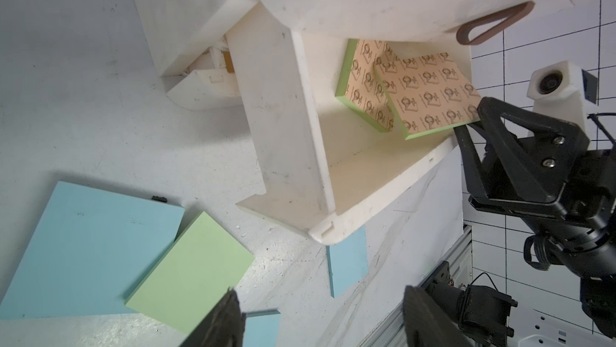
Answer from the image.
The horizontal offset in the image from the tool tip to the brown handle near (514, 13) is 10.8 centimetres to the right.
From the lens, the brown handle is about 13.6 centimetres away.
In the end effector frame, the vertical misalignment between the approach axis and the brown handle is 9.4 centimetres up.
